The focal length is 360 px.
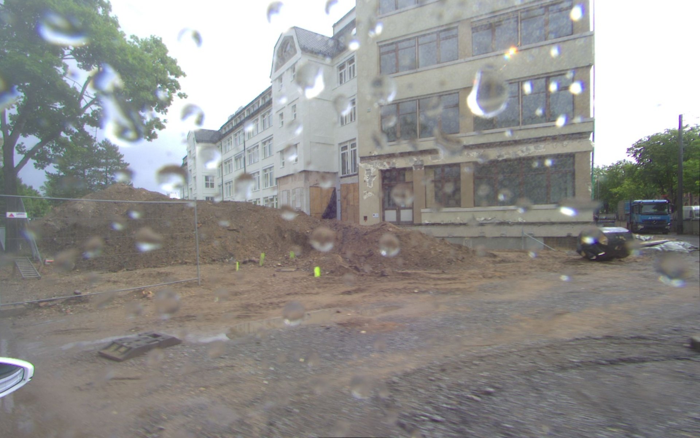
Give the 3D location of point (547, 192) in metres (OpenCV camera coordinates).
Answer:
(10.73, -1.74, 19.46)

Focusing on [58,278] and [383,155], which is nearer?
[58,278]

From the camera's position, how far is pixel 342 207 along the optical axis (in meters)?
35.8

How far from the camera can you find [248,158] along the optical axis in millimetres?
58292

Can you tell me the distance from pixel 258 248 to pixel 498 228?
13.8 m

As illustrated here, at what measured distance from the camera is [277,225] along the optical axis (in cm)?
1455

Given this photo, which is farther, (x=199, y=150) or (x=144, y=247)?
(x=199, y=150)

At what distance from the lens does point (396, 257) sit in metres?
11.5

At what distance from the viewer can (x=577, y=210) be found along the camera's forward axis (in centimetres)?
1859

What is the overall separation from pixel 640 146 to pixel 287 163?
45.4 metres

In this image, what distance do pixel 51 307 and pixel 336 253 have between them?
789 centimetres

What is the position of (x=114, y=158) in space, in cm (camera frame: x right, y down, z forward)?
(-4245, -1151, 6433)

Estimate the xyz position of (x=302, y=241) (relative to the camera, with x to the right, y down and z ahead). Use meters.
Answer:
(-1.92, 0.58, 14.19)

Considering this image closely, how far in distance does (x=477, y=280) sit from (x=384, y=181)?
1878 cm

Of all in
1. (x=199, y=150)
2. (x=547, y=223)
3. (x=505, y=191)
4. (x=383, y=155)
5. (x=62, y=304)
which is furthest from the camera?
(x=199, y=150)

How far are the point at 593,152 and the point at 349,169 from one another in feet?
67.5

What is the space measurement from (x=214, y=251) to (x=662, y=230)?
119ft

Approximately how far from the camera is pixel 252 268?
11.2m

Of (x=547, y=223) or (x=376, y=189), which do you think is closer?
(x=547, y=223)

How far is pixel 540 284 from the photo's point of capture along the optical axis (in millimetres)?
8415

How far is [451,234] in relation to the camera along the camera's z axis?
71.0ft

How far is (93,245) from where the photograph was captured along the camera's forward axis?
45.9 feet

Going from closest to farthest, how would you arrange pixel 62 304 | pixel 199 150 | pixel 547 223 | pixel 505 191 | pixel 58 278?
pixel 62 304 → pixel 58 278 → pixel 547 223 → pixel 505 191 → pixel 199 150
